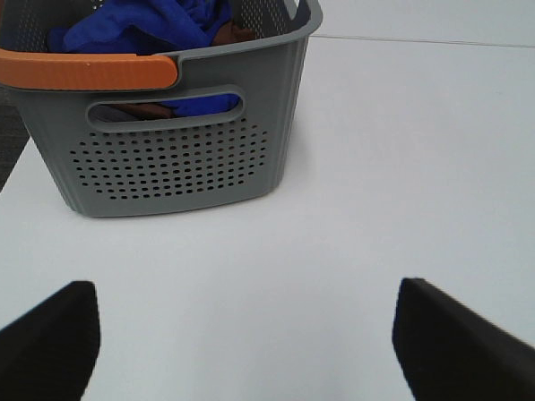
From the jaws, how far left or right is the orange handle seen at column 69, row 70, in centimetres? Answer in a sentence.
The lateral offset of the orange handle seen at column 69, row 70 from the gripper fingertips is 11.5 cm left.
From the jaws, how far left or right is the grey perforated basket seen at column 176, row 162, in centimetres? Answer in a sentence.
The lateral offset of the grey perforated basket seen at column 176, row 162 from the gripper fingertips is 5.8 cm left.
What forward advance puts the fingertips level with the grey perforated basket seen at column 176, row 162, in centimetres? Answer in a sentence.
In the pointing direction, the distance still to close between the jaws and the grey perforated basket seen at column 176, row 162 is 27.7 cm.
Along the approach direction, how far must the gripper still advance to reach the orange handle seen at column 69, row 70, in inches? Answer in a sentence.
The forward distance from the fingertips along the gripper's axis to the orange handle seen at column 69, row 70 is 8.2 in.
